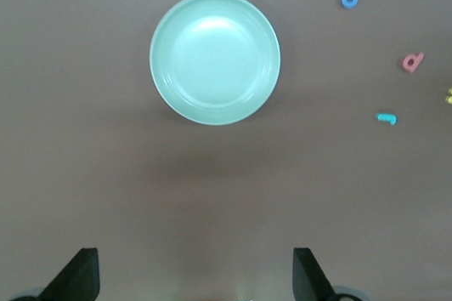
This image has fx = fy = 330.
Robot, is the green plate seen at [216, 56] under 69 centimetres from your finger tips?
yes

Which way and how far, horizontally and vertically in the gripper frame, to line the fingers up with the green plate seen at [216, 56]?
0.7 centimetres right, then 14.7 centimetres up

